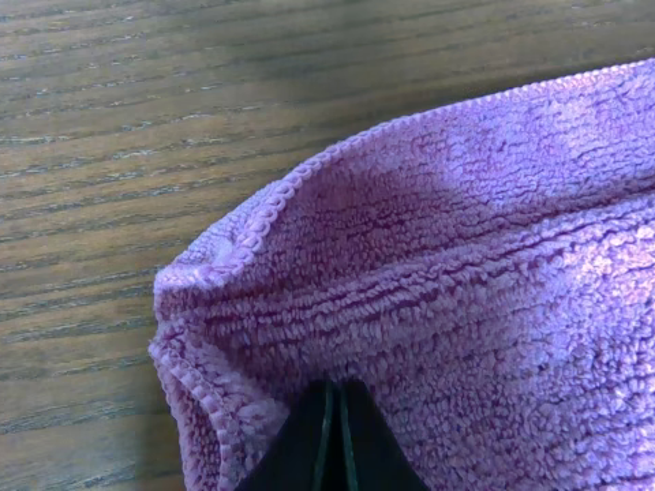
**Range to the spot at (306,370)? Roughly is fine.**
92 mm

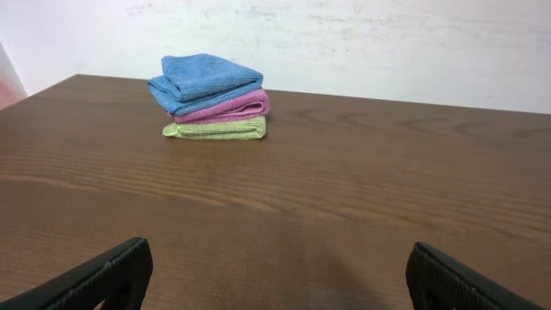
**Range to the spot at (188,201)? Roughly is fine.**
326 mm

